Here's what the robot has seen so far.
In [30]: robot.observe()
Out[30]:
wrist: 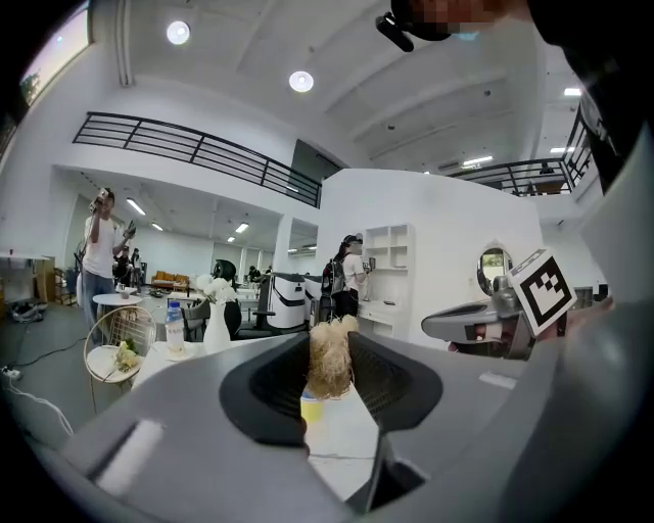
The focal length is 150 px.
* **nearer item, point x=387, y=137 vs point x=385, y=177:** Point x=385, y=177.
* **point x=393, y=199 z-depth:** 2.4 m.
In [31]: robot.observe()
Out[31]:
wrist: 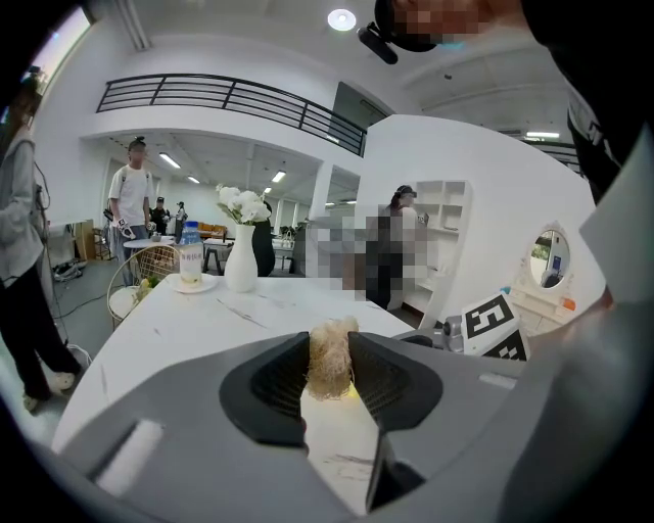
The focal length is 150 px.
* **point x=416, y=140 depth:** 2.0 m.
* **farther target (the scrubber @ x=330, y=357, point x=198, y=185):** Point x=198, y=185.
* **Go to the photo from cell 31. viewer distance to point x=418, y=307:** 2.0 m.
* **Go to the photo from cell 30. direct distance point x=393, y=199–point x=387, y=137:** 4.3 m.
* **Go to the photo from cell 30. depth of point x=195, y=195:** 2.6 m.
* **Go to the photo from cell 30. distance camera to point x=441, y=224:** 1.8 m.
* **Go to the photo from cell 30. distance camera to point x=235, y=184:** 2.5 m.
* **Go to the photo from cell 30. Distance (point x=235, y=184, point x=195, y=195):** 1.1 m.
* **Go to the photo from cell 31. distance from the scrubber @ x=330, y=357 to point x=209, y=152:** 4.7 m.
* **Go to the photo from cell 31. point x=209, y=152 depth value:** 2.8 m.
